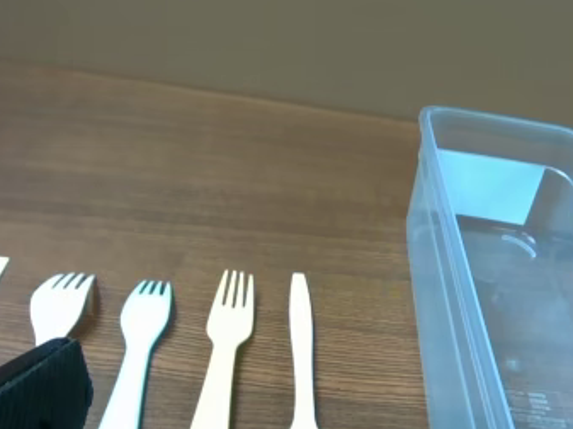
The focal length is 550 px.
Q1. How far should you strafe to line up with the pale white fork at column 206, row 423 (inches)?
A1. About 2.8 in to the left.

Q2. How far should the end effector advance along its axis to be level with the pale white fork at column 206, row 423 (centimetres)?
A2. Around 11.4 cm forward.

